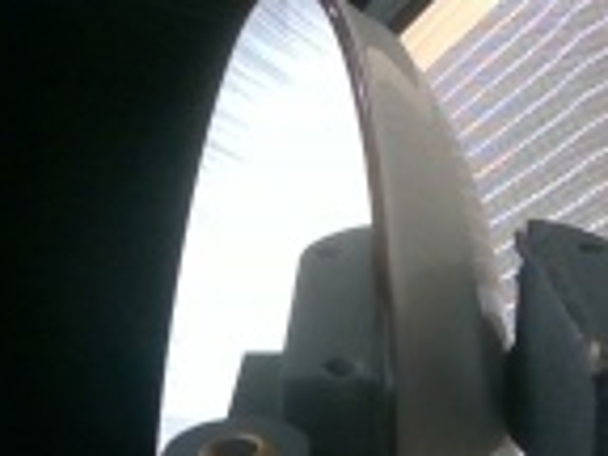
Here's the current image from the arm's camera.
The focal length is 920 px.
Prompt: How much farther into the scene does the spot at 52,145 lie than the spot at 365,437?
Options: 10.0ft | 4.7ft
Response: 4.7ft

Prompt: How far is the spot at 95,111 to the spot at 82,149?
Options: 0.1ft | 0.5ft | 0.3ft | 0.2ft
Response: 0.2ft

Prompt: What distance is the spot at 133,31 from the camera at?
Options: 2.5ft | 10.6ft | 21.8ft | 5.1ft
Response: 5.1ft

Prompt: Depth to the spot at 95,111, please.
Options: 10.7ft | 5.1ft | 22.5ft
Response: 5.1ft

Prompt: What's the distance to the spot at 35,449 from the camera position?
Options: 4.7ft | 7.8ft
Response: 4.7ft

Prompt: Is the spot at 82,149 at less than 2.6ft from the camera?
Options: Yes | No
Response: No

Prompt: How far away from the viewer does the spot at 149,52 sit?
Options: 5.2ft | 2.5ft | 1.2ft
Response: 5.2ft

